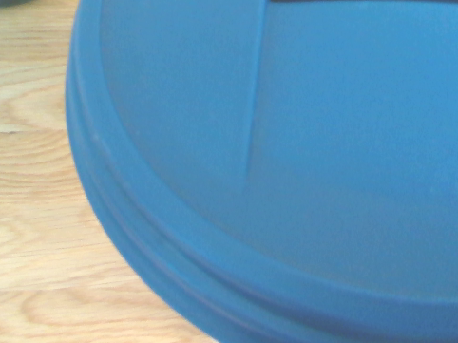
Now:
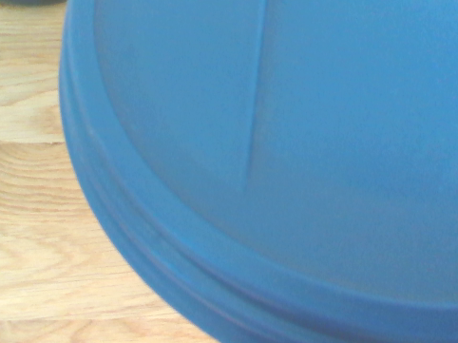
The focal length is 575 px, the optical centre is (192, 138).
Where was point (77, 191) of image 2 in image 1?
[30, 175]
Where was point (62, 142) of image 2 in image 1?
[18, 132]
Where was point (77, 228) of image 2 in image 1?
[29, 209]
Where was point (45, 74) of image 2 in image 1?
[3, 70]
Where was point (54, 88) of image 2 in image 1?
[12, 84]
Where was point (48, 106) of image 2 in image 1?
[6, 99]
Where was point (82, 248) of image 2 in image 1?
[33, 226]
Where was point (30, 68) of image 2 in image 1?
out of view
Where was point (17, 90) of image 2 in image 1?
out of view
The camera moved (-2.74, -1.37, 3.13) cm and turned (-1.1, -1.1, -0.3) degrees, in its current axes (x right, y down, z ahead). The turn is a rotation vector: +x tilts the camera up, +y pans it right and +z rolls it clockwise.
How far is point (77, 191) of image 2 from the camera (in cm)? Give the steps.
Same point in image 1: (30, 175)
Lens distortion: small
Corrected for the turn = (30, 175) rotated by (1.1, 1.1, 0.3) degrees = (42, 163)
Parallax in x = 42 − 77 = -35 px
Pixels from centre = 42 − 192 = -150 px
Depth = (focal length × move right − pixels from centre × move ahead) / parallax = (575 × (-2.74) − (-150) × 3.13) / (-35) = (-1575.5 − (-469.5)) / (-35) = -1106 / (-35) = 31.6 cm
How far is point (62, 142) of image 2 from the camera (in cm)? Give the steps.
Same point in image 1: (18, 132)
Lens distortion: small
Corrected for the turn = (18, 132) rotated by (1.1, 1.1, 0.3) degrees = (30, 120)
Parallax in x = 30 − 62 = -32 px
Pixels from centre = 30 − 192 = -162 px
Depth = (focal length × move right − pixels from centre × move ahead) / parallax = (575 × (-2.74) − (-162) × 3.13) / (-32) = (-1575.5 − (-507.06)) / (-32) = -1068.44 / (-32) = 33.4 cm
